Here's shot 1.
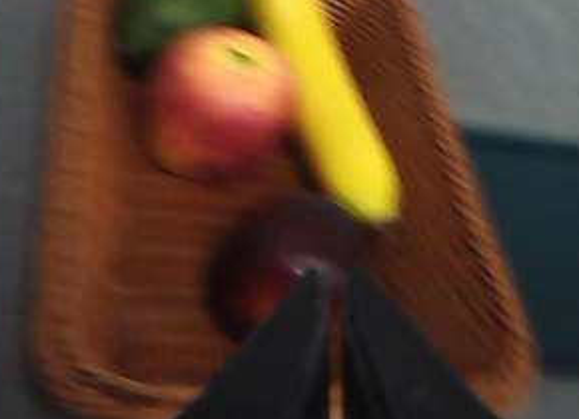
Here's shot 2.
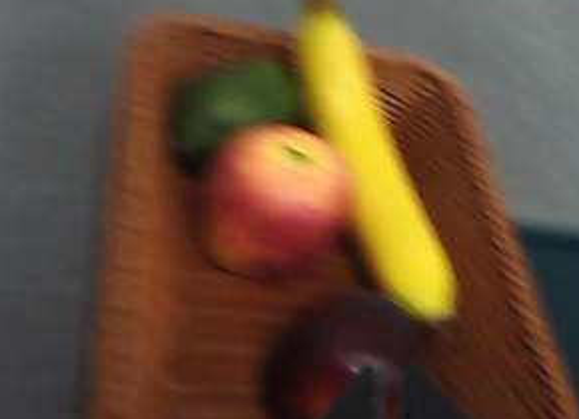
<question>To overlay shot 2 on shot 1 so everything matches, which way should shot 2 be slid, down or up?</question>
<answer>Up</answer>
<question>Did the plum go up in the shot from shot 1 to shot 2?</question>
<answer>No</answer>
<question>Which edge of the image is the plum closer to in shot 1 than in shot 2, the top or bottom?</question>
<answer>Top</answer>
